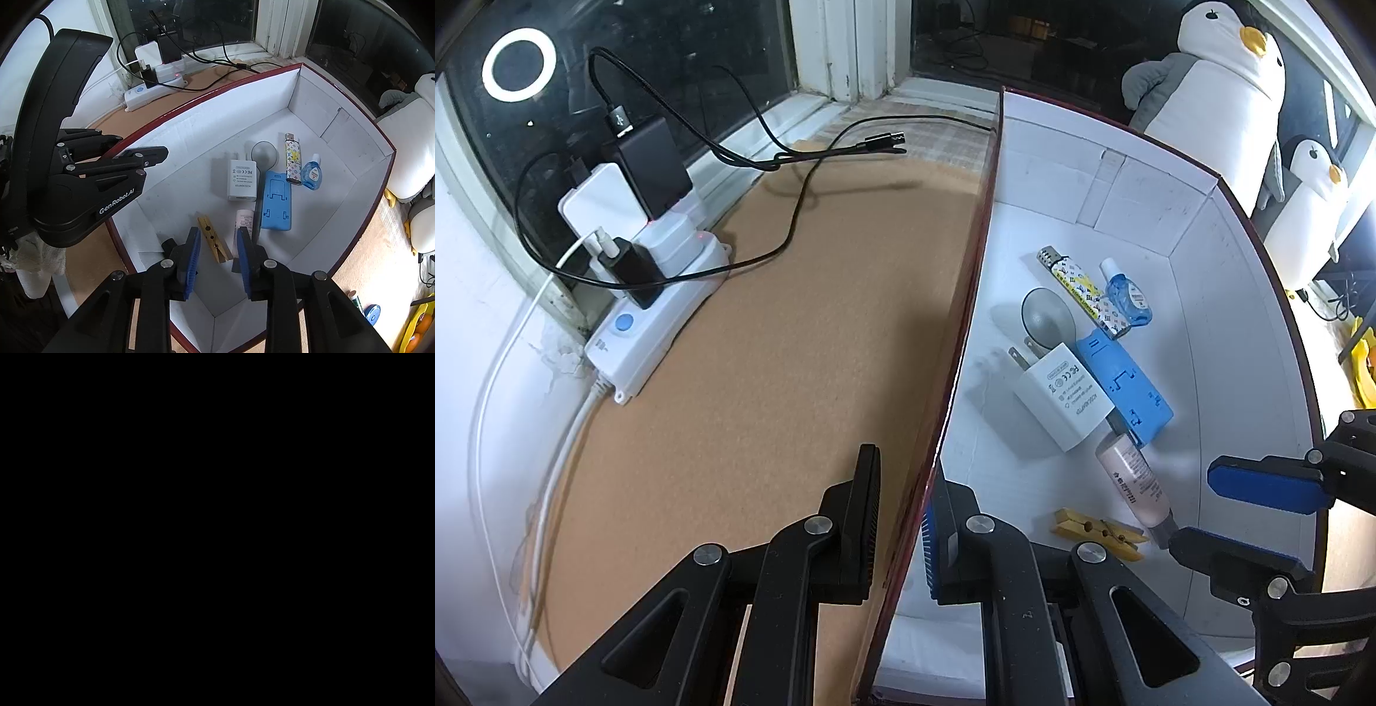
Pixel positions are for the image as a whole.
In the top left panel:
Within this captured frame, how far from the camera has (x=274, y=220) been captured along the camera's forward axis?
0.193 m

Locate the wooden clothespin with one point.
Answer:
(213, 242)

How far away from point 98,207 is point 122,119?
27.8 cm

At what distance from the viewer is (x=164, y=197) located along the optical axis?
8.43 inches

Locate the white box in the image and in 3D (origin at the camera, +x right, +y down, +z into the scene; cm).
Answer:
(312, 90), at (14.8, -15.4, 19.9)

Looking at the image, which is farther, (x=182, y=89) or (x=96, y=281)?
(x=182, y=89)

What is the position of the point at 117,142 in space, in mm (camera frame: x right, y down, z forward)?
(-99, -45, 138)

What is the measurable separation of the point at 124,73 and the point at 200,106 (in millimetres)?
259

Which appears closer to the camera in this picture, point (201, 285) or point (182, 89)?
point (201, 285)

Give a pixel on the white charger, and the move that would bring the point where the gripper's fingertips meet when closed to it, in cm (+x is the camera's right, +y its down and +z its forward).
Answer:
(242, 180), offset (2.7, -4.6, 6.7)

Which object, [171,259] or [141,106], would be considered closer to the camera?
[171,259]

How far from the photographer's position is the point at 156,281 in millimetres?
62

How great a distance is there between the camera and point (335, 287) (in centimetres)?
5.1

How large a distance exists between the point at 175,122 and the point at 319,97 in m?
0.219

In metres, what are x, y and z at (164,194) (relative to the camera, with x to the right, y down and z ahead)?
(-0.071, 0.008, 0.216)

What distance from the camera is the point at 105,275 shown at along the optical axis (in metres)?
0.175

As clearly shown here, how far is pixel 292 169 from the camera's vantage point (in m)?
0.209

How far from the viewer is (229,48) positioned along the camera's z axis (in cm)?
33.4

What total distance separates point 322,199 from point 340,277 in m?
0.122

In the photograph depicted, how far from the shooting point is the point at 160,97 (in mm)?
291
